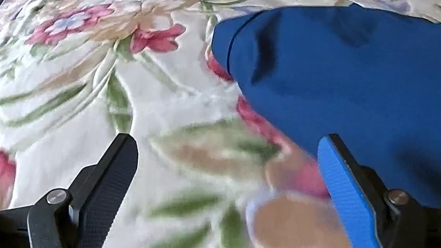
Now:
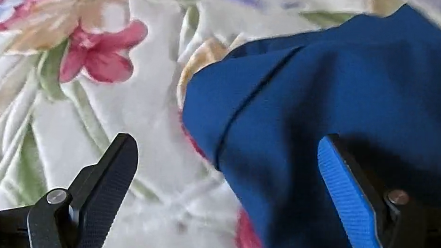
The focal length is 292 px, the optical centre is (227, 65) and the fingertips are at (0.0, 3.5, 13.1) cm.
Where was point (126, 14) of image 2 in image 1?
[170, 21]
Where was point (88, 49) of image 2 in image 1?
[147, 38]
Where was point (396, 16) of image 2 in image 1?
[346, 6]
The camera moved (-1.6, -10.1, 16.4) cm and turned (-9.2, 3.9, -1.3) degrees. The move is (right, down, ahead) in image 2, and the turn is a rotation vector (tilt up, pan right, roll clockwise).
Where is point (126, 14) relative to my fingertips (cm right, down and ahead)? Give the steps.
In image 1: (170, 21)
Lens distortion: small
Corrected for the turn = (170, 21) rotated by (9.2, -3.9, 1.3) degrees = (148, -31)
Shift in y = -31 - 14 = -45 px
Pixels from centre = -31 - 65 = -96 px
Depth = (focal length × move down - pixels from centre × move ahead) / shift = (292 × (-10.1) - (-96) × 16.4) / (-45) = (-2949.2 - (-1574.4)) / (-45) = -1374.8 / (-45) = 30.6 cm
Right of the camera ≈ -11.1 cm
Down from the camera ≈ -5.7 cm
From the fingertips = (right, down, depth) - fingertips = (-11.1, -5.7, 30.6) - (0.0, 3.5, 13.1) = (-11.1, -9.2, 17.5) cm
Would closing now pinch that exact spot? no
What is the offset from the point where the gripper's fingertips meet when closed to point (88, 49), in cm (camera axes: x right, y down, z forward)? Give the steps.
In image 1: (147, 38)
Lens distortion: significant, but it mostly cancels in the depth
Corrected for the turn = (147, 38) rotated by (9.2, -3.9, 1.3) degrees = (124, -14)
Shift in y = -14 - 49 = -63 px
Pixels from centre = -14 - 65 = -79 px
Depth = (focal length × move down - pixels from centre × move ahead) / shift = (292 × (-10.1) - (-79) × 16.4) / (-63) = (-2949.2 - (-1295.6)) / (-63) = -1653.6 / (-63) = 26.2 cm
Right of the camera ≈ -13.5 cm
Down from the camera ≈ -1.6 cm
From the fingertips = (right, down, depth) - fingertips = (-13.5, -1.6, 26.2) - (0.0, 3.5, 13.1) = (-13.5, -5.1, 13.1) cm
Would closing now pinch that exact spot? no
